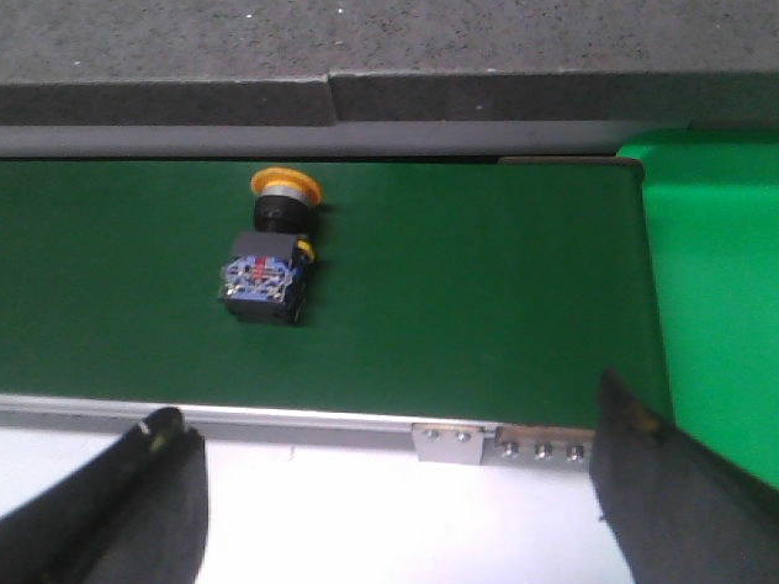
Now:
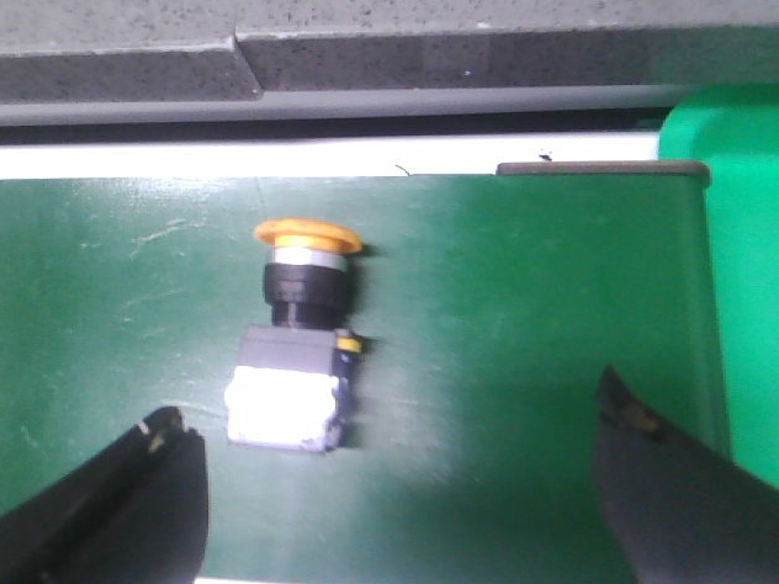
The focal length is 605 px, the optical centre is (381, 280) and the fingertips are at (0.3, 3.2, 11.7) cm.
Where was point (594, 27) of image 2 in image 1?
[563, 72]
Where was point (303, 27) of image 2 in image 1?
[374, 69]
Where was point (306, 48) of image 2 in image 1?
[373, 84]
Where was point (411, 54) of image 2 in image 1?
[442, 91]
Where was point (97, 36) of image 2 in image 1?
[237, 72]
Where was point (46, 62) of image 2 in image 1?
[198, 89]
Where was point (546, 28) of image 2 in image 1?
[532, 72]
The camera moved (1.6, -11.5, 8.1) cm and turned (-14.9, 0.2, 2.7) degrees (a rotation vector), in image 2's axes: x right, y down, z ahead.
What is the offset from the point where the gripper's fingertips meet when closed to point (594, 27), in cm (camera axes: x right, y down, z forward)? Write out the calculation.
In image 1: (563, 72)
Lens distortion: small
With the camera's turn undone = (563, 72) rotated by (14.9, -0.2, -2.7) degrees = (571, -136)
Disparity in y = -136 - 27 = -163 px
Pixels from centre = -136 - 280 = -416 px
Depth = (focal length * move down - pixels from centre * move ahead) / disparity = (605 * (-11.5) - (-416) * 8.1) / (-163) = (-6957.5 - (-3369.6)) / (-163) = -3587.9 / (-163) = 22.0 cm
Right of the camera ~ 7.6 cm
Down from the camera ~ -9.1 cm
Offset = (right, down, depth) - fingertips = (7.6, -9.1, 22.0) - (0.3, 3.2, 11.7) = (7.3, -12.3, 10.3) cm
If I closed now, would that point be between the fingertips? no
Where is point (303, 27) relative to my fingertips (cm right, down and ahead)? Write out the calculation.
In image 1: (374, 69)
Lens distortion: small
With the camera's turn undone = (374, 69) rotated by (14.9, -0.2, -2.7) degrees = (355, -129)
Disparity in y = -129 - 27 = -156 px
Pixels from centre = -129 - 280 = -409 px
Depth = (focal length * move down - pixels from centre * move ahead) / disparity = (605 * (-11.5) - (-409) * 8.1) / (-156) = (-6957.5 - (-3312.9)) / (-156) = -3644.6 / (-156) = 23.4 cm
Right of the camera = (x - centre x) * depth / focal length = (303 - 381) * 23.4 / 605 = -3.0 cm
Down from the camera = (y - centre y) * depth / focal length = (27 - 280) * 23.4 / 605 = -9.8 cm
Offset = (right, down, depth) - fingertips = (-3.0, -9.8, 23.4) - (0.3, 3.2, 11.7) = (-3.3, -13.0, 11.7) cm
If I closed now, would that point be between the fingertips? no
